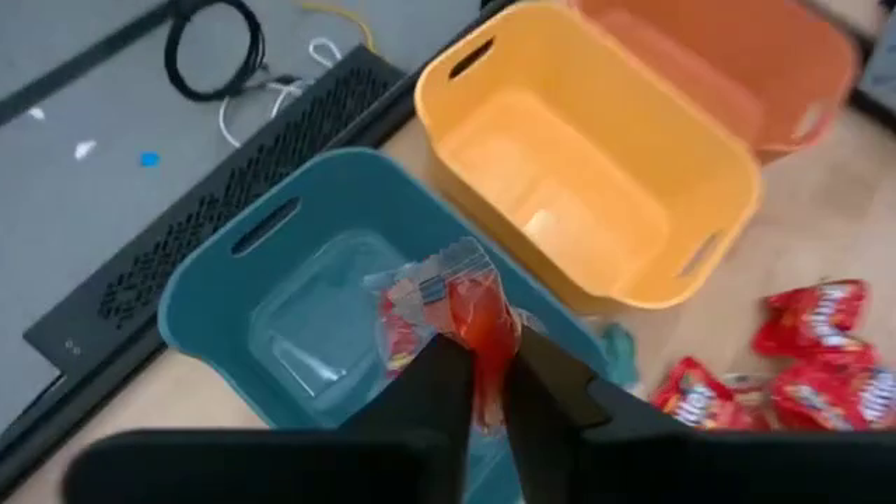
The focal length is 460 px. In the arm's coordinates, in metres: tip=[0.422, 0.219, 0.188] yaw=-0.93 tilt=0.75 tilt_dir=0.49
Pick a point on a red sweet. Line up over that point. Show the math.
Red sweet: pixel (469, 315)
Spot straight below the gripper: (428, 403)
Offset right in the picture ≈ -0.009 m (measured parallel to the ground, though from here the point appears right of the landing spot)
Offset up in the picture ≈ -0.001 m
Picture right, in the arm's axes = (cos(yaw), sin(yaw)) = (cos(-0.93), sin(-0.93)) = (0.598, -0.802)
Picture up, in the arm's axes = (-sin(yaw), cos(yaw)) = (0.802, 0.598)
Move = offset right × picture right + offset up × picture up = -0.009 × (0.598, -0.802) + (-0.001) × (0.802, 0.598) = (-0.006, 0.007) m
Target = tip + move = (0.422, 0.219) + (-0.006, 0.007) = (0.416, 0.226) m
Distance to move = √((-0.006)² + 0.007²) = 0.009 m
Lined up already (within 0.02 m)? 0.009 < 0.02, so yes
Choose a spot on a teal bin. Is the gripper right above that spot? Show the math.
Teal bin: pixel (223, 303)
Spot straight below the gripper: (428, 403)
Offset right in the picture ≈ -0.118 m
Offset up in the picture ≈ 0.048 m
Picture right, in the arm's axes = (cos(yaw), sin(yaw)) = (cos(-0.93), sin(-0.93)) = (0.598, -0.802)
Picture up, in the arm's axes = (-sin(yaw), cos(yaw)) = (0.802, 0.598)
Move = offset right × picture right + offset up × picture up = -0.118 × (0.598, -0.802) + 0.048 × (0.802, 0.598) = (-0.032, 0.123) m
Target = tip + move = (0.422, 0.219) + (-0.032, 0.123) = (0.390, 0.342) m
Distance to move = √((-0.032)² + 0.123²) = 0.127 m
Lined up (within 0.02 m)? 0.127 ≥ 0.02, so no
